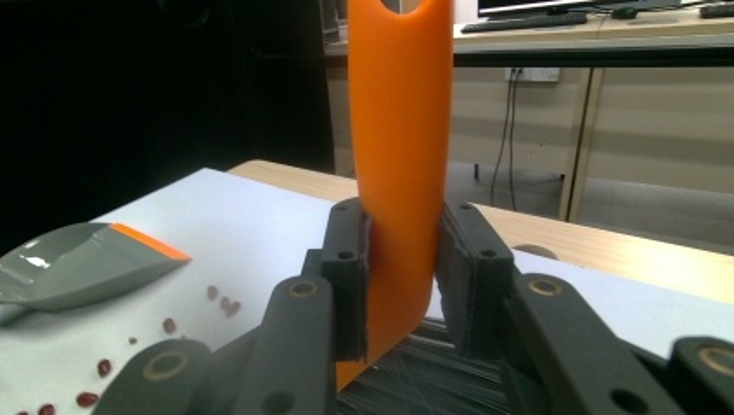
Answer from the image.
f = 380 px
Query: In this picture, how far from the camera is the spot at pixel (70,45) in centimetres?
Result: 81.8 centimeters.
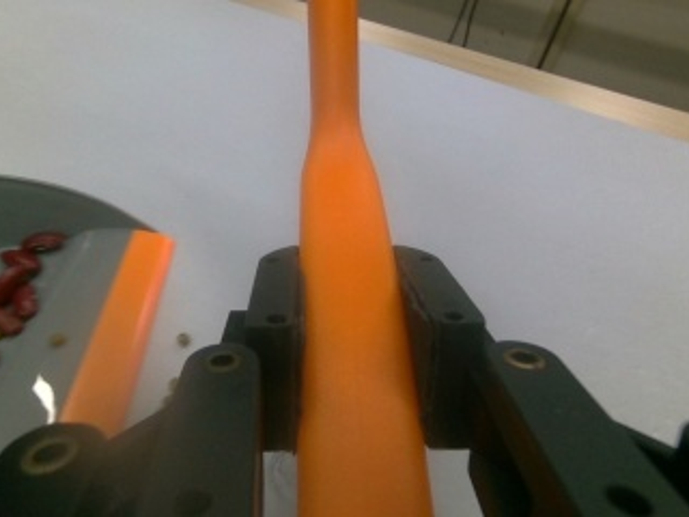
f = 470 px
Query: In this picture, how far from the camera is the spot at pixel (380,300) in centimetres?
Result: 9.3 centimeters.
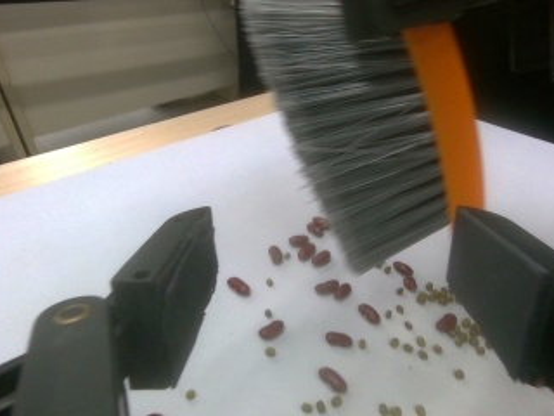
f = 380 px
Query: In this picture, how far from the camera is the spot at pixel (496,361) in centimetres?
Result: 19.8 centimeters.
